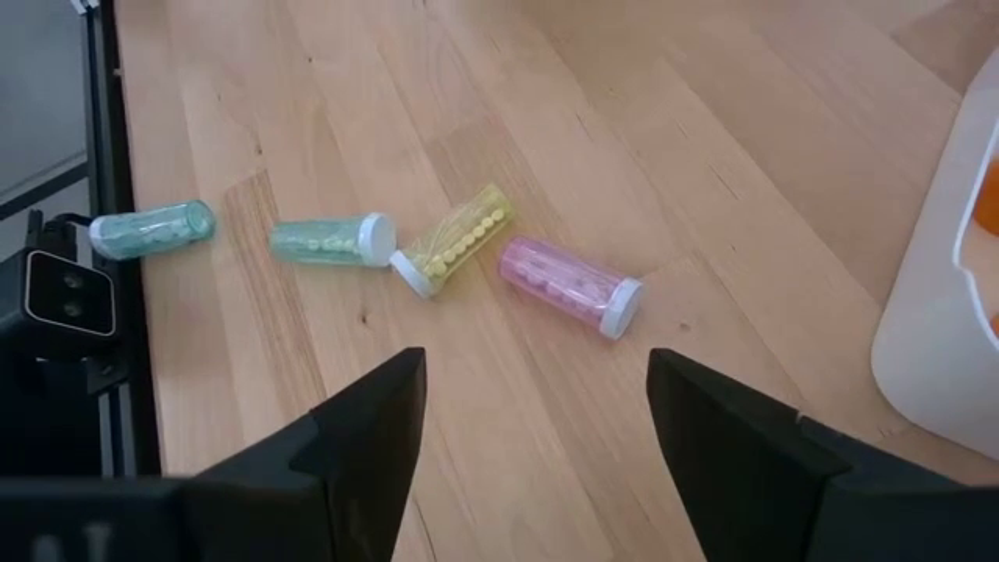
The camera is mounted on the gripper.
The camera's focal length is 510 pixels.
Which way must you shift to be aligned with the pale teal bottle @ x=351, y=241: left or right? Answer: Left
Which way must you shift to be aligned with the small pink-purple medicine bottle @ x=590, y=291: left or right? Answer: Right
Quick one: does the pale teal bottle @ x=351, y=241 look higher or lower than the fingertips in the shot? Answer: Higher
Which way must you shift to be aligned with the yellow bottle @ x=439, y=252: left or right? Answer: Left
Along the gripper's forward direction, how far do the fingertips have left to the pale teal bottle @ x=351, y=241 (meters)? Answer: 0.145 meters
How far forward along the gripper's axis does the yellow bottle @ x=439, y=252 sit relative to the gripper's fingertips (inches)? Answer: 5.5 inches
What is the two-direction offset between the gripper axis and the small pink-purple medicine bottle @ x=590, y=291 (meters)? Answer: Right by 0.028 meters; down by 0.024 meters
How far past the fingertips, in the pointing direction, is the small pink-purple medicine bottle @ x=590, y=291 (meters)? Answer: 0.106 meters
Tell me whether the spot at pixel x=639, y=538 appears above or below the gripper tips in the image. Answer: Below
